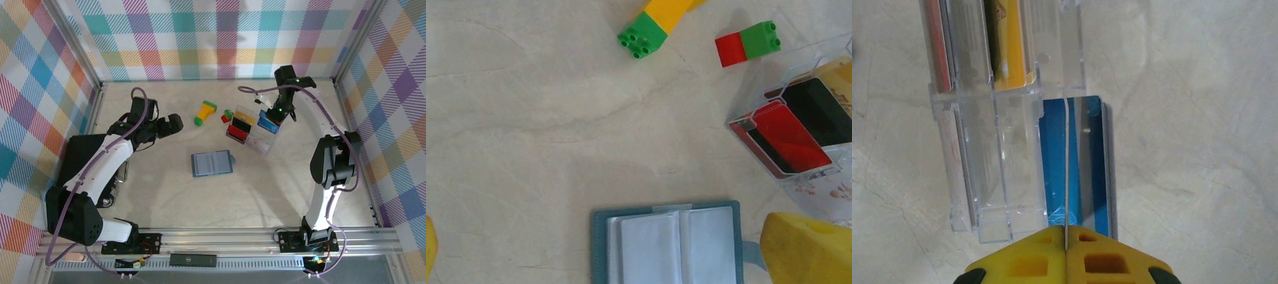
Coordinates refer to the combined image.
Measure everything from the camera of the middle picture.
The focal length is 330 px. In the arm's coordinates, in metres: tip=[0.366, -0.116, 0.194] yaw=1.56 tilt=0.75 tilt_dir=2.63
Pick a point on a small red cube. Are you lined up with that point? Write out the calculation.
Small red cube: pixel (732, 50)
Spot straight below the gripper: (503, 195)
Error right in the picture ≈ 0.226 m
Error up in the picture ≈ 0.141 m
Picture right, in the arm's axes = (cos(yaw), sin(yaw)) = (cos(1.56), sin(1.56)) = (0.011, 1.000)
Picture up, in the arm's axes = (-sin(yaw), cos(yaw)) = (-1.000, 0.011)
Move = error right × picture right + error up × picture up = 0.226 × (0.011, 1.000) + 0.141 × (-1.000, 0.011) = (-0.139, 0.228) m
Goal = tip + move = (0.366, -0.116) + (-0.139, 0.228) = (0.227, 0.112) m
Distance to move = √((-0.139)² + 0.228²) = 0.267 m
Lined up (within 0.02 m)? 0.267 ≥ 0.02, so no
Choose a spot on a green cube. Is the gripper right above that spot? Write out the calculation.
Green cube: pixel (761, 39)
Spot straight below the gripper: (503, 195)
Error right in the picture ≈ 0.234 m
Error up in the picture ≈ 0.144 m
Picture right, in the arm's axes = (cos(yaw), sin(yaw)) = (cos(1.56), sin(1.56)) = (0.011, 1.000)
Picture up, in the arm's axes = (-sin(yaw), cos(yaw)) = (-1.000, 0.011)
Move = error right × picture right + error up × picture up = 0.234 × (0.011, 1.000) + 0.144 × (-1.000, 0.011) = (-0.141, 0.236) m
Goal = tip + move = (0.366, -0.116) + (-0.141, 0.236) = (0.225, 0.120) m
Distance to move = √((-0.141)² + 0.236²) = 0.275 m
Lined up (within 0.02 m)? 0.275 ≥ 0.02, so no
